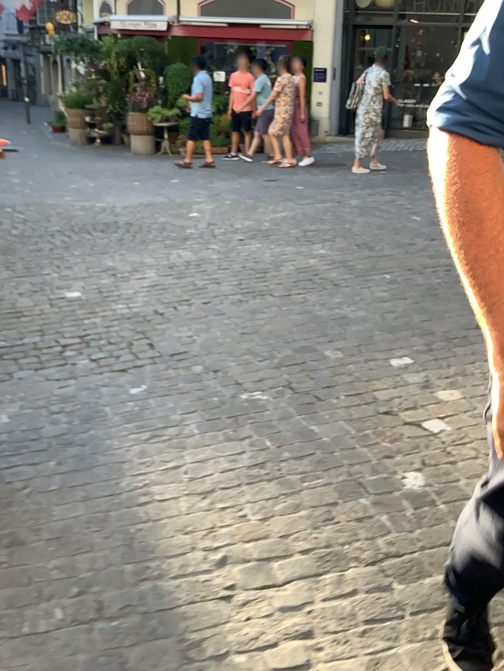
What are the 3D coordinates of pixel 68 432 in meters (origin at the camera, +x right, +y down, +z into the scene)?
(-0.71, 0.38, 3.00)

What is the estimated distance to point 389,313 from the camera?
4.32 metres

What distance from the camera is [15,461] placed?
9.12 ft

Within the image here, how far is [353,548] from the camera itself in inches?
87.0

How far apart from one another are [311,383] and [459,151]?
2501 millimetres

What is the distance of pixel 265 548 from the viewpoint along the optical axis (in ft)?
7.28

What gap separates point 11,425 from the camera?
10.1 ft

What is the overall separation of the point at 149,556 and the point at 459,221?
1579mm

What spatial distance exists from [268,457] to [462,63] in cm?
201

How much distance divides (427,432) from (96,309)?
239 centimetres

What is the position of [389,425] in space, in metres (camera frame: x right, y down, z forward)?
(0.53, 0.35, 2.96)

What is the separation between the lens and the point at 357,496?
2.48 meters

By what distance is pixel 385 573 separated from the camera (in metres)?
2.10

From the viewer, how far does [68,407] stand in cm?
323

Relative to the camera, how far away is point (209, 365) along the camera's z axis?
3.63 metres

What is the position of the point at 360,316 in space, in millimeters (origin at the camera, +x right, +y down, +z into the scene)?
(617, -107, 4276)

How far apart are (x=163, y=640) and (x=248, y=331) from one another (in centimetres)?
235
